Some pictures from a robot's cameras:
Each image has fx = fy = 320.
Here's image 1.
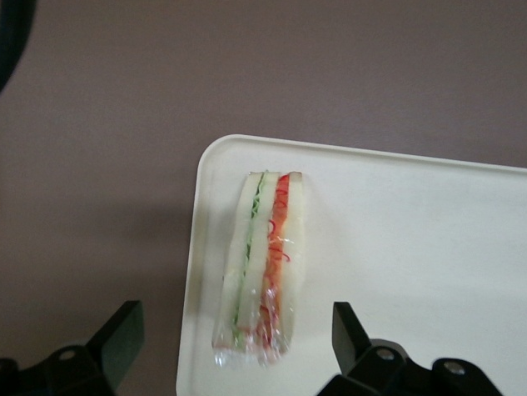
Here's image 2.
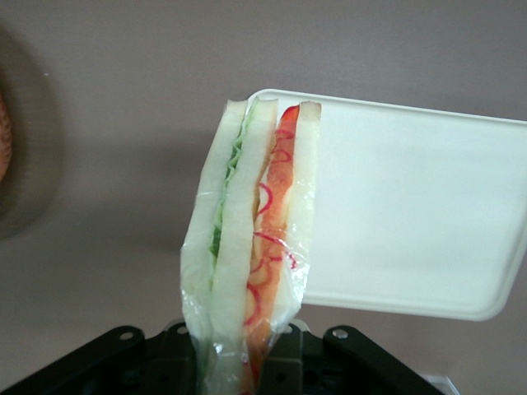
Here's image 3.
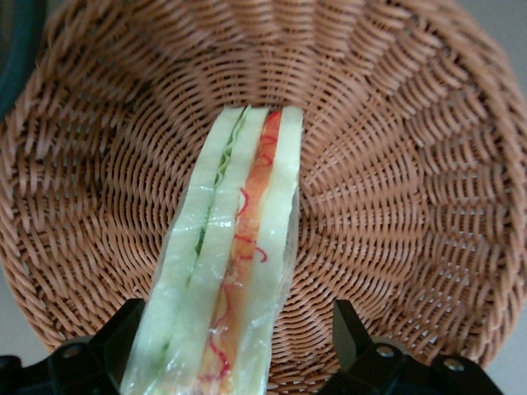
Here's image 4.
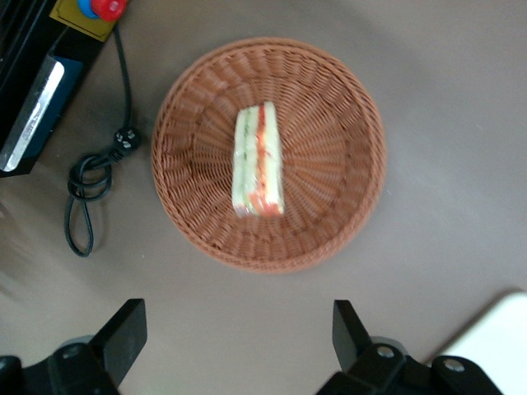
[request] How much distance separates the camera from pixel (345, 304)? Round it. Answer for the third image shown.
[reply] Roughly 14cm from the viewpoint.
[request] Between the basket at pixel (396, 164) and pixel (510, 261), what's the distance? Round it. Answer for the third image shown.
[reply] Estimated: 8cm.
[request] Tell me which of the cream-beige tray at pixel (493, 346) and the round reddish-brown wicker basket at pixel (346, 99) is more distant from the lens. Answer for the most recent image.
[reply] The cream-beige tray.
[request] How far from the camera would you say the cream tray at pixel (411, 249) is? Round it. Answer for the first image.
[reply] 28cm or so.
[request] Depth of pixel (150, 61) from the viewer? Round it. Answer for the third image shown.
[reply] The depth is 18cm.
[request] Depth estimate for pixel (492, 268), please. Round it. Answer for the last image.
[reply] 46cm.
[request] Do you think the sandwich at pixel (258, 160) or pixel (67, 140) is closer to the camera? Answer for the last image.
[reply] The sandwich at pixel (258, 160) is the nearer one.
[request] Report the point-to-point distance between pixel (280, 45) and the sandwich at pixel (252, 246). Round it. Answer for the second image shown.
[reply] Around 30cm.
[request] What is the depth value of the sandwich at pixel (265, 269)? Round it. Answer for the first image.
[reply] Estimated at 22cm.
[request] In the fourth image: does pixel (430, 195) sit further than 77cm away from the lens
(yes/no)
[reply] no
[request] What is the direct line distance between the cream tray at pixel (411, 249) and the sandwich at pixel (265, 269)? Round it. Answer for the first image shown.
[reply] It comes to 15cm.
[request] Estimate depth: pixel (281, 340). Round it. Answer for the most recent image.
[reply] About 51cm from the camera.
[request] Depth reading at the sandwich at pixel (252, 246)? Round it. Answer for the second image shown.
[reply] Depth: 13cm.
